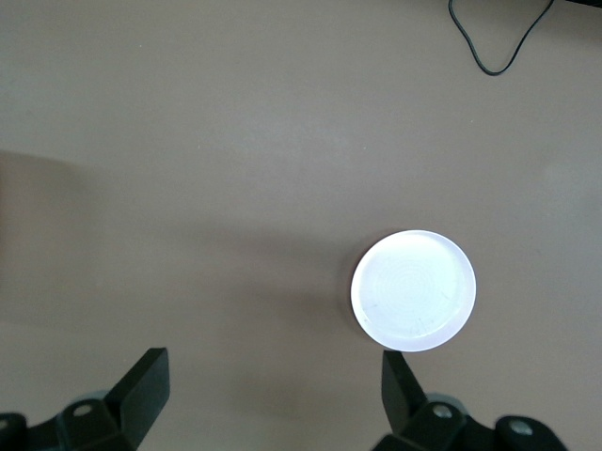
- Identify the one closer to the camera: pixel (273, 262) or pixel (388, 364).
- Pixel (388, 364) is in front.
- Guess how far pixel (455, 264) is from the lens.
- Roughly 0.541 m from the viewpoint.
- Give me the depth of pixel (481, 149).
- It's 0.533 m away.
